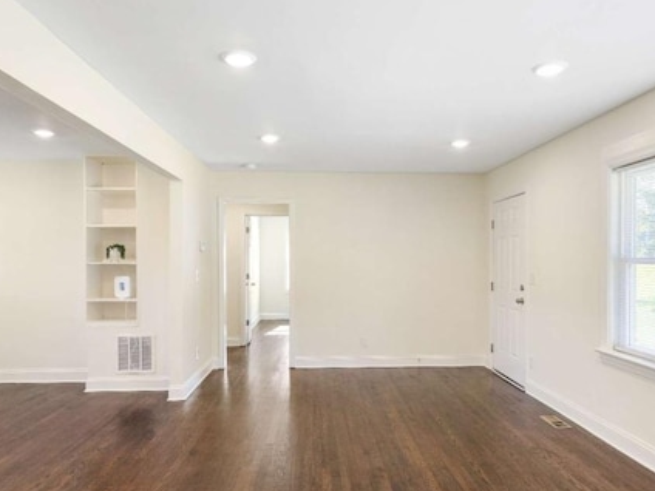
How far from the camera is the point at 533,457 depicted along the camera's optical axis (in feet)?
9.74

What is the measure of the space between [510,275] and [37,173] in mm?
5474

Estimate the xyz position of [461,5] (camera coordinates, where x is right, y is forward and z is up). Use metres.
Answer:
(0.58, 1.93, 1.04)

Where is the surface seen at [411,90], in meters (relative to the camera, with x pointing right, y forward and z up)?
(0.55, 2.89, 1.01)

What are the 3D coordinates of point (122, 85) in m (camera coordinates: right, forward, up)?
(-1.31, 2.86, 1.02)

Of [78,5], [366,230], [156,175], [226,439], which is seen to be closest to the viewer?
[78,5]

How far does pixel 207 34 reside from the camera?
2173 mm

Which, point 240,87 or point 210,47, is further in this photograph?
point 240,87

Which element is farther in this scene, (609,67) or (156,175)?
(156,175)

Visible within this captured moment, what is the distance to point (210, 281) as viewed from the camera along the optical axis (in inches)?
216

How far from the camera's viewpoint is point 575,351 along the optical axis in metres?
3.66

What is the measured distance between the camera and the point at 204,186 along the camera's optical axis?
531 cm

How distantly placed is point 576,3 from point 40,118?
12.0ft

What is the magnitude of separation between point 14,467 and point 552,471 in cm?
358

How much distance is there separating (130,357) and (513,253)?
435cm

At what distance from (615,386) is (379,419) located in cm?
184

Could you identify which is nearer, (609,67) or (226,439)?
(609,67)

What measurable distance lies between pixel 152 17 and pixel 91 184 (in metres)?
3.18

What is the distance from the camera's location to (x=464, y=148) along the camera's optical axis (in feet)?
14.5

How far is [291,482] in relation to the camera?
8.71 feet

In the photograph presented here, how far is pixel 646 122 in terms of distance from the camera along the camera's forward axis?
2886mm

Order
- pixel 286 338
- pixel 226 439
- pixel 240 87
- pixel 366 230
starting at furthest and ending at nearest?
1. pixel 286 338
2. pixel 366 230
3. pixel 226 439
4. pixel 240 87

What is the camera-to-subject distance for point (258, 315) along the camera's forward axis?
32.8ft
